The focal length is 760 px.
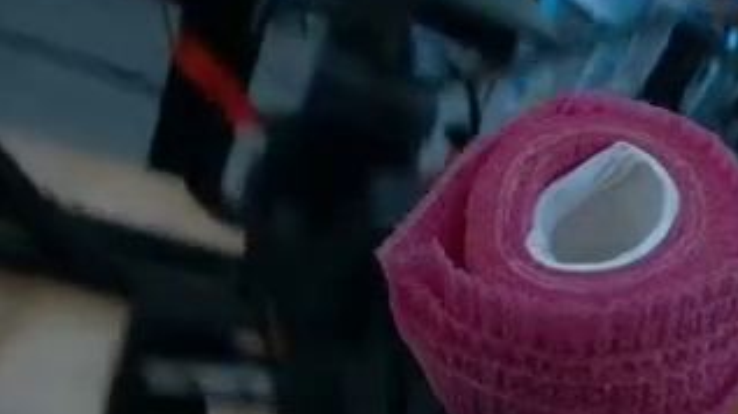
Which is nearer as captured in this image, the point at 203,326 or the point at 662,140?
the point at 662,140

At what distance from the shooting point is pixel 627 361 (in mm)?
66

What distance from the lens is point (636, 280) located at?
0.225 ft

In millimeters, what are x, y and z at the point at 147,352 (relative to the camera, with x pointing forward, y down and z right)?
(264, 49, -73)

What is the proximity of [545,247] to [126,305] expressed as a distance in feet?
1.78

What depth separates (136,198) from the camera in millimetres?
683

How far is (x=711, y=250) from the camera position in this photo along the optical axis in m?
0.07

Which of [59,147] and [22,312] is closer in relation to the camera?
[22,312]

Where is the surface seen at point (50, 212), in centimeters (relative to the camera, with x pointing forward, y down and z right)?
(55.7, 0.6, -21.4)

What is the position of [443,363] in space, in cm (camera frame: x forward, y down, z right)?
(7.4, 1.6, 0.7)

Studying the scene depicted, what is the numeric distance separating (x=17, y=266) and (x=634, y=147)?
56.5 cm

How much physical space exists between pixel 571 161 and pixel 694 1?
13.892 feet

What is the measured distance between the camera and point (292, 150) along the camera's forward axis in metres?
0.35

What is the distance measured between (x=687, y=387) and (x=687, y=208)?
0.02 metres

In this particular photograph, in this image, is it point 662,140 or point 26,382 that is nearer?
point 662,140

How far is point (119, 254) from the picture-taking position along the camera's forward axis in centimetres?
59.1

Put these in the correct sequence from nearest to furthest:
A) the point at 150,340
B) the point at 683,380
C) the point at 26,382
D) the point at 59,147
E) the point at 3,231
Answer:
the point at 683,380, the point at 150,340, the point at 26,382, the point at 3,231, the point at 59,147

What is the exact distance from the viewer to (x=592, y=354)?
0.216ft

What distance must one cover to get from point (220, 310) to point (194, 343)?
0.63 inches

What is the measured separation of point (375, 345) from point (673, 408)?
0.23 m

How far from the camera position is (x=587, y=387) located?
66mm

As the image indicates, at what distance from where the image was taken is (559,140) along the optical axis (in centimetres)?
8.2

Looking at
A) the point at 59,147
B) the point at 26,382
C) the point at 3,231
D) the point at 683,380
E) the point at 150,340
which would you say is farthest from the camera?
the point at 59,147
